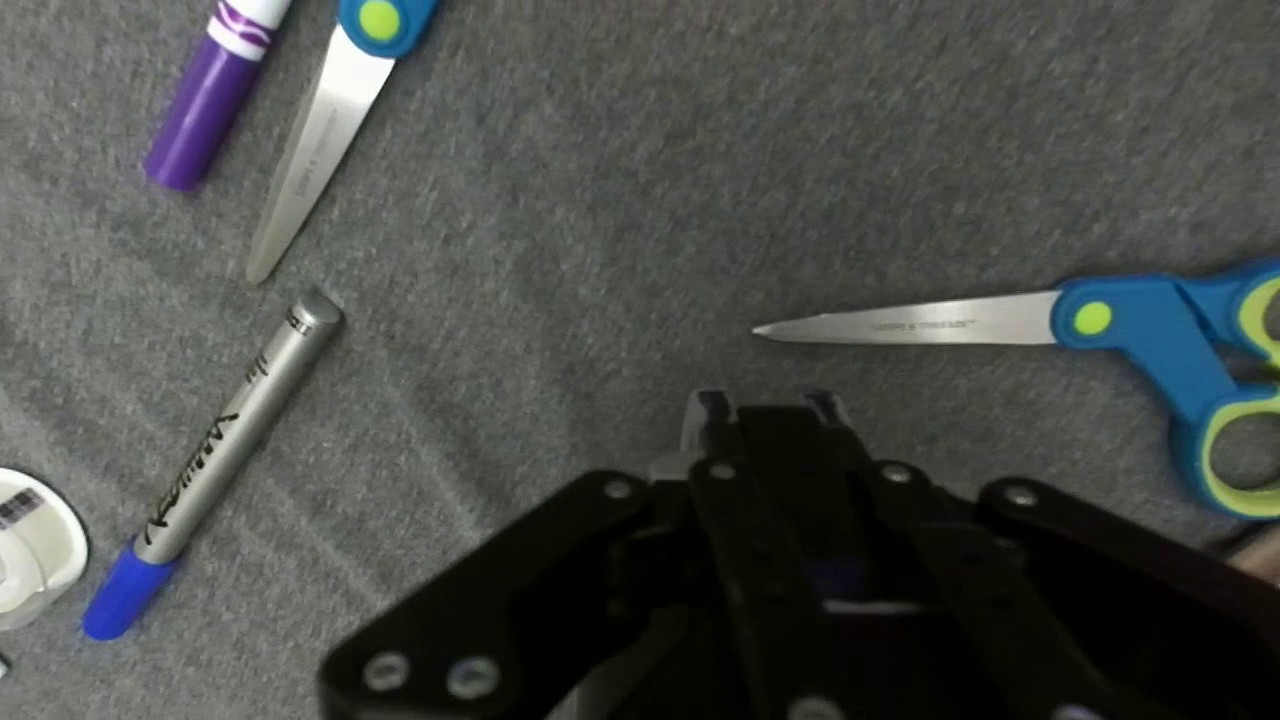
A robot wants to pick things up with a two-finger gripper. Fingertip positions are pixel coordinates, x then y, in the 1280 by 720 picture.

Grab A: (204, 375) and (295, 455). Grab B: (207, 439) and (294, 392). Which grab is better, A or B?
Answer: A

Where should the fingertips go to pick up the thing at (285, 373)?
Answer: [[160, 448], [253, 508]]

